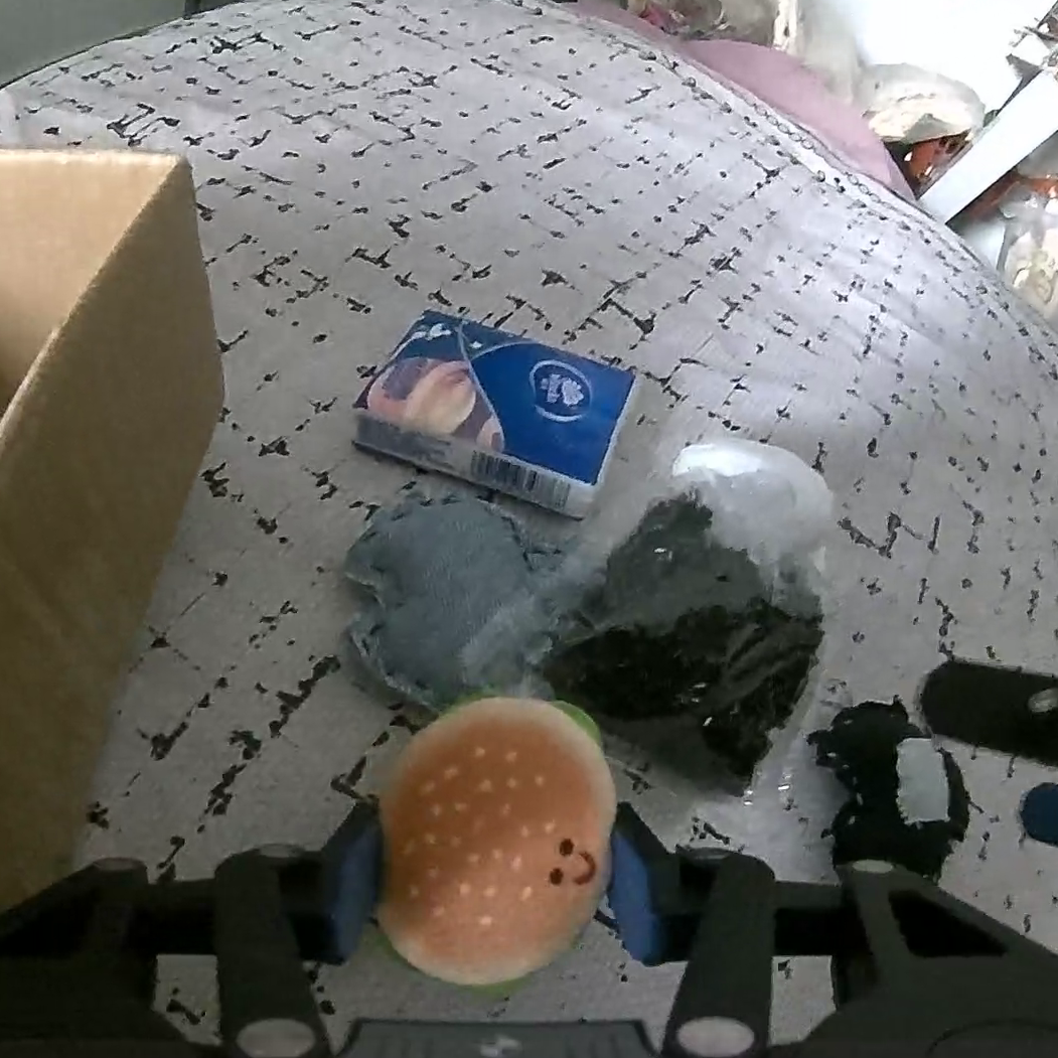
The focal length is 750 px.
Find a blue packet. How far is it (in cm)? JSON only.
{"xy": [505, 423], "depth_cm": 19.7}
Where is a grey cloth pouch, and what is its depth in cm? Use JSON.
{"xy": [435, 594], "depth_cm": 17.9}
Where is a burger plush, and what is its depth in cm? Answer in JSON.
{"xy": [500, 856], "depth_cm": 12.2}
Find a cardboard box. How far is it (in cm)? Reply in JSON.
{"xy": [32, 534], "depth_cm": 9.6}
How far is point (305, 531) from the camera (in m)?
0.20
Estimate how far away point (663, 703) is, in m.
0.17
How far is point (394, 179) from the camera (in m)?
0.28
